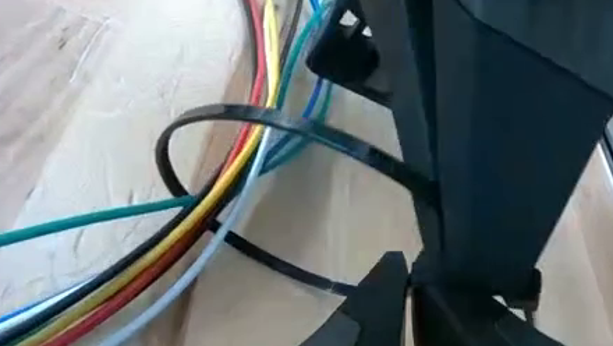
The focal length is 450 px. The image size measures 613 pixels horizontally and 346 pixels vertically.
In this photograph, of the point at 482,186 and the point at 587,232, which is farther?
the point at 587,232

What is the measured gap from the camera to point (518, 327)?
0.208ft

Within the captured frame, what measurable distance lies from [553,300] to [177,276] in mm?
153

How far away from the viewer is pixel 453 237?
0.076 m

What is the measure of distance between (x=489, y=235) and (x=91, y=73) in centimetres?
12.8

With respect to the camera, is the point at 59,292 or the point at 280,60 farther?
the point at 280,60

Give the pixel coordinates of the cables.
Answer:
[213,204]

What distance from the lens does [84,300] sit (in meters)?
0.111

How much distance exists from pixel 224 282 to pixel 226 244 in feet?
0.038

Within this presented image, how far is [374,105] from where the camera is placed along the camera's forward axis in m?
0.200

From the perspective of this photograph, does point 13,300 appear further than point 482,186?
Yes

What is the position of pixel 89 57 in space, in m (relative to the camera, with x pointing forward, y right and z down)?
(0.150, -0.067, -0.035)

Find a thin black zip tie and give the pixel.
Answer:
(247,115)

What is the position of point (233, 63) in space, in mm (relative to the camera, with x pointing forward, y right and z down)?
(176, -27, -41)

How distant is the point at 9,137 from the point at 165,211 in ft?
0.138

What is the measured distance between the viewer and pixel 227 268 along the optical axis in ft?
0.427

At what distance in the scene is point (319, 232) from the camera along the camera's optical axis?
150 millimetres

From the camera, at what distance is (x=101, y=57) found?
152mm

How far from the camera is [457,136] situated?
0.074 meters
